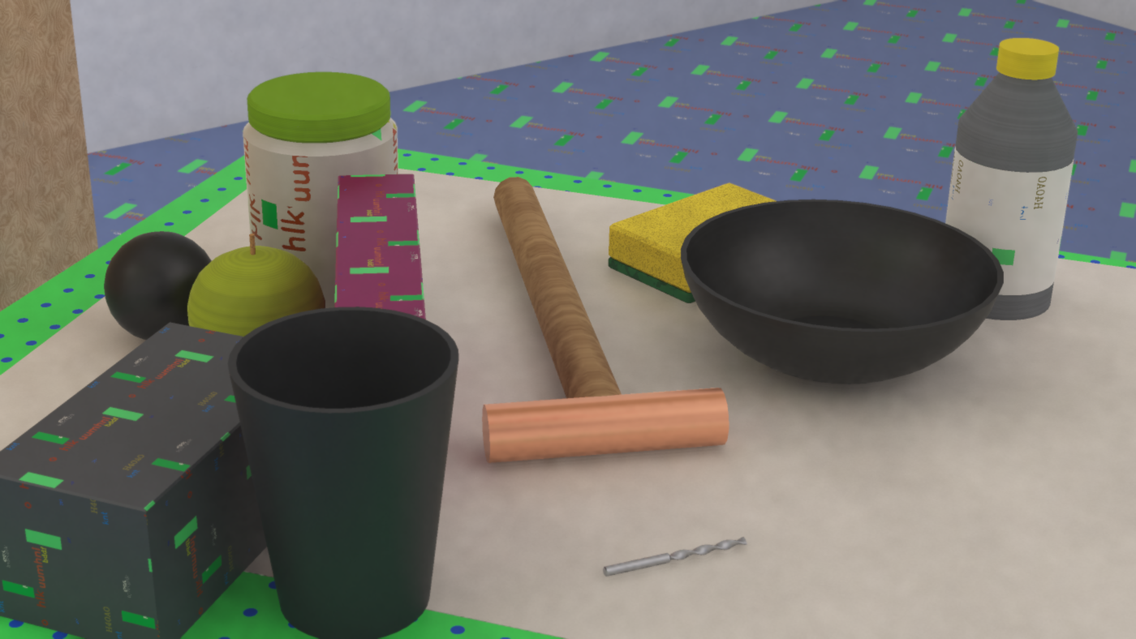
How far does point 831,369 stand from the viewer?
0.809 m

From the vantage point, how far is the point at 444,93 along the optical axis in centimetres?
400.9

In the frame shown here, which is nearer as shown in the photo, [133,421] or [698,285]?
[133,421]

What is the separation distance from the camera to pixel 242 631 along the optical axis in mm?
658

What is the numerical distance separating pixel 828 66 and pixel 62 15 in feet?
10.675

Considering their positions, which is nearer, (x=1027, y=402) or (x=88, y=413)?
(x=88, y=413)

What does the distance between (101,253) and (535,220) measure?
250 millimetres

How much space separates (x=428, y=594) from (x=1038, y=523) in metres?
0.267

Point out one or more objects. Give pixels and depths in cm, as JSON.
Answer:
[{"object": "cup", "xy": [348, 464], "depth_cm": 60.6}, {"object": "ball", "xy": [152, 281], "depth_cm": 84.0}]

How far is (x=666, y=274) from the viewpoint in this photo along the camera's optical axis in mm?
932

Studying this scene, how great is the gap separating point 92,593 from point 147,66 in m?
3.137

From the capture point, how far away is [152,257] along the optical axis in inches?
33.20

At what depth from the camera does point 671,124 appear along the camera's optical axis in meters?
3.846

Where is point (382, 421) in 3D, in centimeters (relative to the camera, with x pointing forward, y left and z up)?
(60.0, 6.5, -3.6)

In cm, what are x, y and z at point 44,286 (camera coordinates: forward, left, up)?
(93.2, 28.7, 1.8)

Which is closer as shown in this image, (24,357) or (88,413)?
(88,413)

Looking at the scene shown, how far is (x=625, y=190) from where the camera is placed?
3.522 feet

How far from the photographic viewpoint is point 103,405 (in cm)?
67.9
